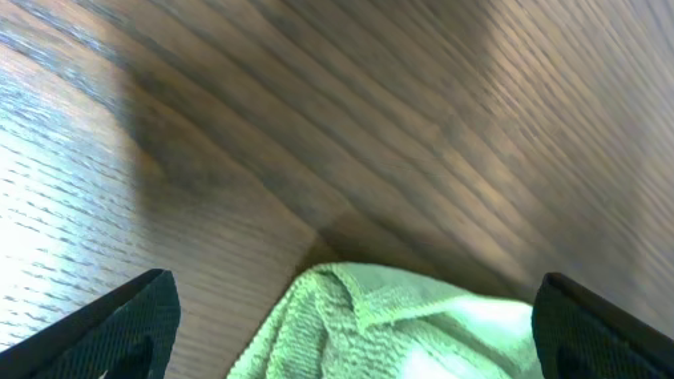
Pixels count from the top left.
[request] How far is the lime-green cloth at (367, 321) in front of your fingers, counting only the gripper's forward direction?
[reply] 5.2 centimetres
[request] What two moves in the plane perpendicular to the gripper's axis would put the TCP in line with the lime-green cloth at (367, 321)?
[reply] 0.7 centimetres right, then 6.7 centimetres down
